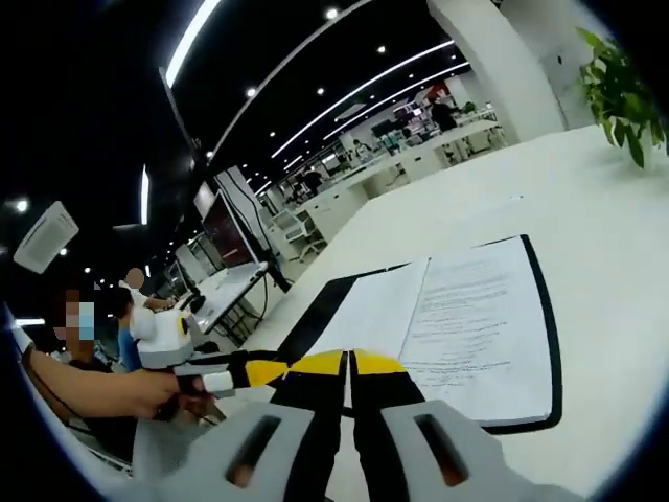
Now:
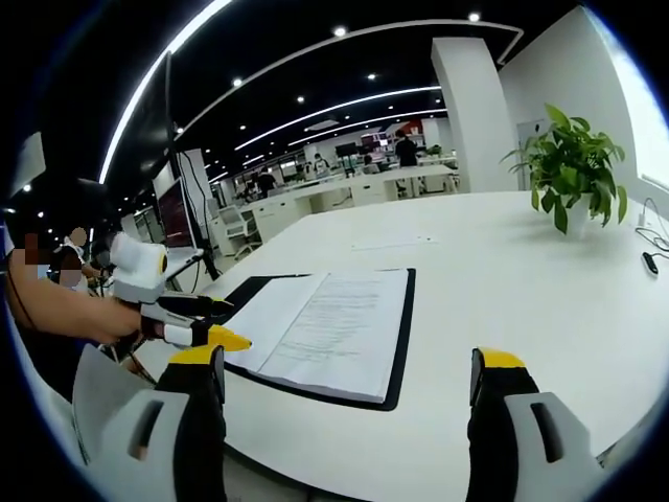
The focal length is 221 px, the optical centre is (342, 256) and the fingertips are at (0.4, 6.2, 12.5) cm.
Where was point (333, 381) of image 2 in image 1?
[489, 409]
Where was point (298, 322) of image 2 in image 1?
[415, 332]
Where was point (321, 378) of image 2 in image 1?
[472, 407]
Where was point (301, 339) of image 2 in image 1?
[427, 356]
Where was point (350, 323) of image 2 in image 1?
[484, 322]
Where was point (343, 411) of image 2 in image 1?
[504, 444]
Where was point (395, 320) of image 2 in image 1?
[536, 307]
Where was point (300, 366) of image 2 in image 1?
[438, 396]
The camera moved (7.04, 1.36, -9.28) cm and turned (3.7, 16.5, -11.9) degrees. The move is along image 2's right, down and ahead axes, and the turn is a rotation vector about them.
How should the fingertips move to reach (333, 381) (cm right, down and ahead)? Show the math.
Match in image 1: (489, 409)
Lens distortion: too large to triangulate
Estimated depth ≈ 24.3 cm
Right of the camera ≈ -1.2 cm
Down from the camera ≈ 15.5 cm
From the fingertips = (right, down, depth) - fingertips = (-1.2, 15.5, 24.3) - (0.4, 6.2, 12.5) = (-1.6, 9.3, 11.8) cm
Is that point where the fingertips would close? no
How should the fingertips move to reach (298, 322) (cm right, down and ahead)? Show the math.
Match in image 1: (415, 332)
Lens distortion: too large to triangulate
Estimated depth ≈ 37.5 cm
Right of the camera ≈ -7.9 cm
Down from the camera ≈ 11.8 cm
From the fingertips = (right, down, depth) - fingertips = (-7.9, 11.8, 37.5) - (0.4, 6.2, 12.5) = (-8.3, 5.6, 25.0) cm
Is that point where the fingertips would close? no
